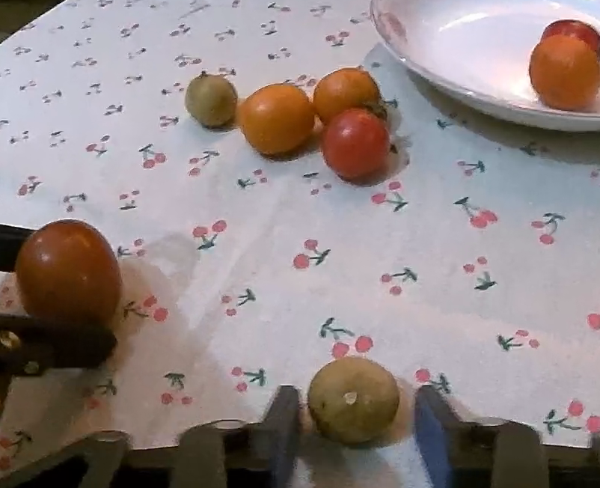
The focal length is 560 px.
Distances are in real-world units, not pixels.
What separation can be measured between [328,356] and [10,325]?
3.99 inches

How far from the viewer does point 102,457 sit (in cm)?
8.0

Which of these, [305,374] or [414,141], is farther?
[414,141]

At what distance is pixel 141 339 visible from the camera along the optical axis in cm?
19.5

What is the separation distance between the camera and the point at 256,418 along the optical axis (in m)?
0.17

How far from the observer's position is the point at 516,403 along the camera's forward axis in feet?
0.51

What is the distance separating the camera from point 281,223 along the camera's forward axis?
0.22 metres

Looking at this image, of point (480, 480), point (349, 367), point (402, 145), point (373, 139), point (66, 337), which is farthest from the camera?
point (402, 145)

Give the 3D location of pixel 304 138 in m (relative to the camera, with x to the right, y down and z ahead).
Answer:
(0.001, -0.047, 0.242)

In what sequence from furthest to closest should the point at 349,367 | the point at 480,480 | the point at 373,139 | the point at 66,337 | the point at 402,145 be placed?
1. the point at 402,145
2. the point at 373,139
3. the point at 66,337
4. the point at 349,367
5. the point at 480,480

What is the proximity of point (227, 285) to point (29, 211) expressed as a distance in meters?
0.12

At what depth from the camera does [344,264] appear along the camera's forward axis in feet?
0.67

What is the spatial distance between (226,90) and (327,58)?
6.9 cm

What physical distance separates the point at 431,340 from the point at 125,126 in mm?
197

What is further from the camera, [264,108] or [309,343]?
[264,108]

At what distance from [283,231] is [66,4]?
334 millimetres

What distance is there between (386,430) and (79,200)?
0.18m

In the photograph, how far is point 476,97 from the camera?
20.9 centimetres

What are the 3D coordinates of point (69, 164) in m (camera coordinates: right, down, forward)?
(-0.120, -0.042, 0.268)

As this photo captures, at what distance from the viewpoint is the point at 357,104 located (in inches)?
9.23

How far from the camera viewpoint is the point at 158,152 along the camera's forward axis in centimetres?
26.4

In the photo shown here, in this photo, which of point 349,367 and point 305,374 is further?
point 305,374

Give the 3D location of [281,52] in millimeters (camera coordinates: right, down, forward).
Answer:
(-12, -111, 307)
